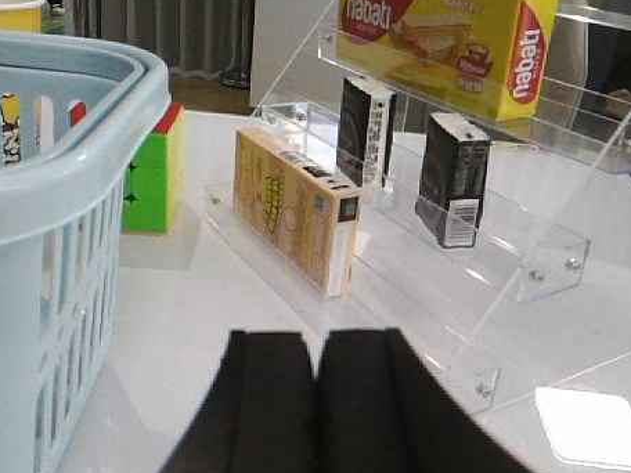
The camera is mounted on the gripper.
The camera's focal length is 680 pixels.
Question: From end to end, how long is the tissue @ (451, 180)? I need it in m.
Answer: Estimated 0.086 m.

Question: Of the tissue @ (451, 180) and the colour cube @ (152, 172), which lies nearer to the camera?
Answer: The closer one is the tissue.

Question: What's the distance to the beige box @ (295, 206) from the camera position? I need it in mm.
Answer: About 513 mm from the camera.

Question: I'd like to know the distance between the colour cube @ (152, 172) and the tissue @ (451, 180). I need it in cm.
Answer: Approximately 25.9 cm.

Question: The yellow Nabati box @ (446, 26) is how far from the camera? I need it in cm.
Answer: It's roughly 47.9 cm from the lens.

